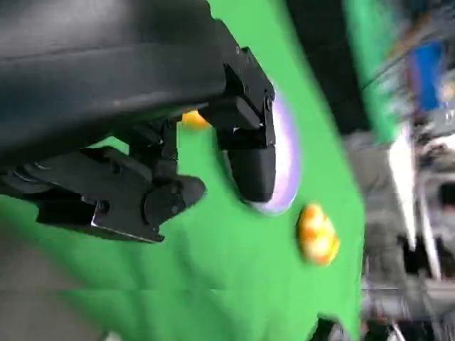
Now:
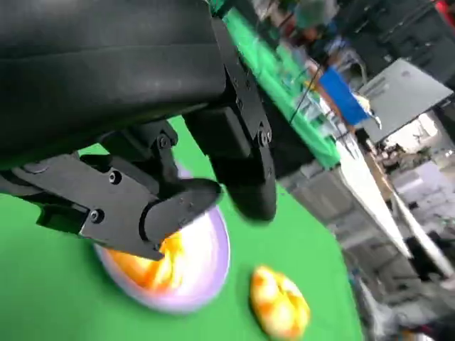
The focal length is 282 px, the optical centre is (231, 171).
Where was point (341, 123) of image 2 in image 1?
[408, 105]
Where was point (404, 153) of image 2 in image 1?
[446, 154]
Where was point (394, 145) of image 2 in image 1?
[439, 143]
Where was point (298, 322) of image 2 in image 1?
[330, 253]
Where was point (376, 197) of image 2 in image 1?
[407, 185]
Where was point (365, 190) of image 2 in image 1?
[401, 176]
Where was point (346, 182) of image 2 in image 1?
[389, 162]
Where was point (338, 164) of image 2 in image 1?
[390, 143]
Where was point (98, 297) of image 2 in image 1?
[214, 179]
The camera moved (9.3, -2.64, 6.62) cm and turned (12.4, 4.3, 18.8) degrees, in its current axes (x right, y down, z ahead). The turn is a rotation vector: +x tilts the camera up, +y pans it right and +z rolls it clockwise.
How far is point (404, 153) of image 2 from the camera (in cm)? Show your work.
In image 1: (446, 154)
Lens distortion: small
Without the rotation = (446, 154) rotated by (-12.4, -4.3, -18.8) degrees = (406, 152)
Shift in x = 406 - 404 = 2 px, too small to triangulate
Depth ≈ 472.2 cm
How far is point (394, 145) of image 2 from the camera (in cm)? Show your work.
In image 1: (439, 143)
Lens distortion: small
Without the rotation = (439, 143) rotated by (-12.4, -4.3, -18.8) degrees = (395, 145)
Shift in x = 395 - 394 = 1 px, too small to triangulate
Depth ≈ 478.0 cm
